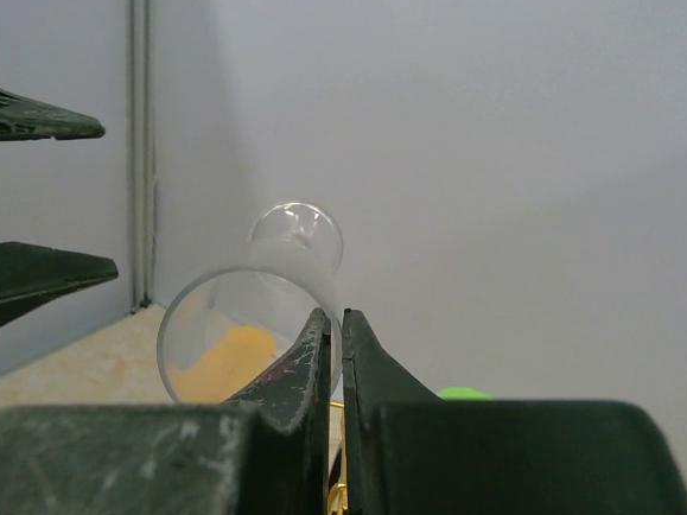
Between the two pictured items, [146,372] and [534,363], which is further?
[146,372]

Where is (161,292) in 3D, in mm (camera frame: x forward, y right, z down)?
(928, -361, 70)

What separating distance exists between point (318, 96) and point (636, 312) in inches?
19.12

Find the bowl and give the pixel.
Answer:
(252, 337)

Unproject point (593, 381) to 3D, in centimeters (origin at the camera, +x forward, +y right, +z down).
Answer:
(57.6, 31.6, 15.7)

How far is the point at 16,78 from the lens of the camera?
2.012ft

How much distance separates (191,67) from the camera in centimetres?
72.8

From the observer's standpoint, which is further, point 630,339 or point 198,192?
point 198,192

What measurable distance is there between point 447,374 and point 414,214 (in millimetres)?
242

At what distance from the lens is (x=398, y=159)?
0.62m

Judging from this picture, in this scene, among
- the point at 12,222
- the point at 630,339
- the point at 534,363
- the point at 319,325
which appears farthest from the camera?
the point at 12,222

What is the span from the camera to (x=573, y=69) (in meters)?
0.49

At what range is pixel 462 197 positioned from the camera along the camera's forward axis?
1.935 ft

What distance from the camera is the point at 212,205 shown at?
79.8cm

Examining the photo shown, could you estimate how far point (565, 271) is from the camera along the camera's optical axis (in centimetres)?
55.5

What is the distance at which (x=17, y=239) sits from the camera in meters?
0.69

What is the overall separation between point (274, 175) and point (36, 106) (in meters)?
0.53

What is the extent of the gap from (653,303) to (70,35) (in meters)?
0.83
